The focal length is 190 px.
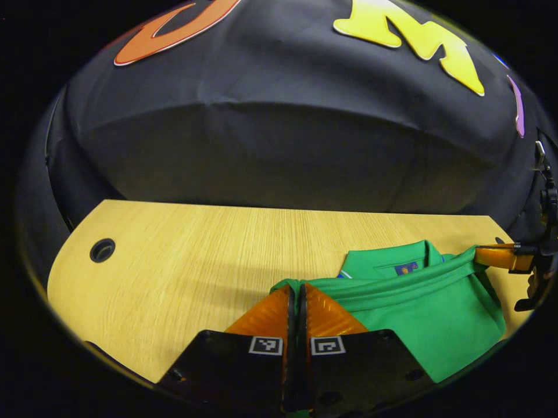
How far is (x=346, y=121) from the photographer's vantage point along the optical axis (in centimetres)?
19.9

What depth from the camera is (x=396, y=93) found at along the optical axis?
16.4 cm

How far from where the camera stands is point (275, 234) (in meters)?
0.229

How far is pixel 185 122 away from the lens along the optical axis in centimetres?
20.1

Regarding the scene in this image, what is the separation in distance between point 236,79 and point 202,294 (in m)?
0.271

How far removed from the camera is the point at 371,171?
0.797ft

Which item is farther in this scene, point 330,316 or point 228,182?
point 228,182

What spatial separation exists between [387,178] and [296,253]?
0.191 meters

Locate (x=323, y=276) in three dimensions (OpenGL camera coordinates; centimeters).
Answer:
(4.5, -8.0, -17.9)

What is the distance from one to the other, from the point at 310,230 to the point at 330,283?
0.092 meters

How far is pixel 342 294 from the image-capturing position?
5.96 inches

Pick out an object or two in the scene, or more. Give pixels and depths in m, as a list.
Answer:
- green polo shirt (431, 310): 0.123 m
- wooden table (193, 260): 0.181 m
- collar (396, 259): 0.193 m

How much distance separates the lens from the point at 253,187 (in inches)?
10.44

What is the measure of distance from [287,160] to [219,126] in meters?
0.104

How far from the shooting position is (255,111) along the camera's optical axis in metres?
0.197

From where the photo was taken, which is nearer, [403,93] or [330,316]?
[330,316]

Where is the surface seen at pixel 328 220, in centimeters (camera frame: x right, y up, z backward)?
(7.0, -2.0, -26.0)
